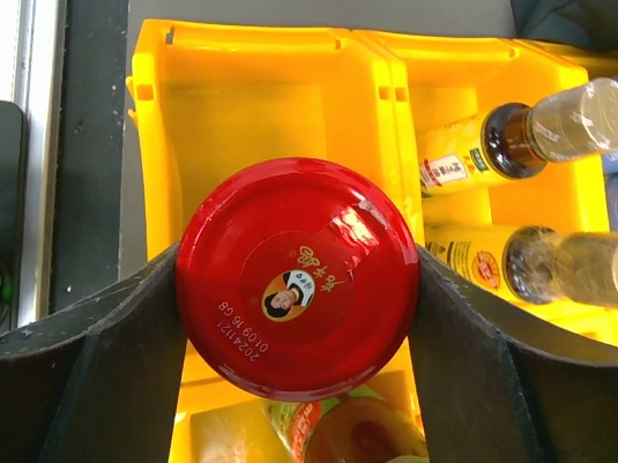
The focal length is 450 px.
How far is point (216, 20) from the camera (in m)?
0.285
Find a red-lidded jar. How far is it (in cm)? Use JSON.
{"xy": [299, 258], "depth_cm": 11.4}
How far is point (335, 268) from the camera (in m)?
0.117
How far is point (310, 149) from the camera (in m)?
0.286
